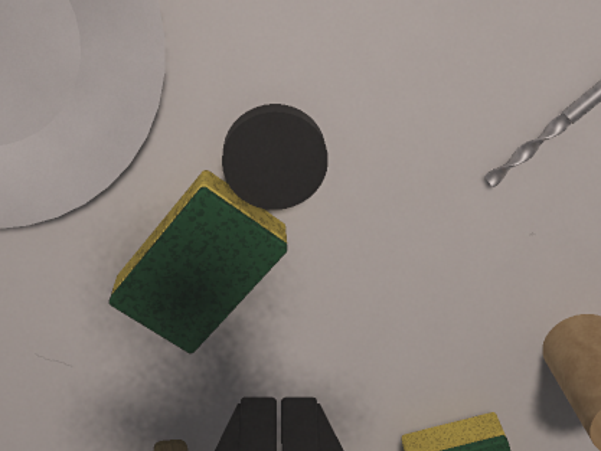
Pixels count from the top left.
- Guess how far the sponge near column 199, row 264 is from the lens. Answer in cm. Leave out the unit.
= 37.0
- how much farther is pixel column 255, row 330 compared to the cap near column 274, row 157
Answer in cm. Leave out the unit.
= 6.6
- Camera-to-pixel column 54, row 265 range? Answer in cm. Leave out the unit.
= 39.7
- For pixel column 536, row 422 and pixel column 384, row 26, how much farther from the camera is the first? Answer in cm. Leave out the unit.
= 12.7
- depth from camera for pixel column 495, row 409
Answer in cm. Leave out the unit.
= 46.5
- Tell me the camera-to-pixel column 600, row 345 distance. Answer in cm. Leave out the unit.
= 40.8
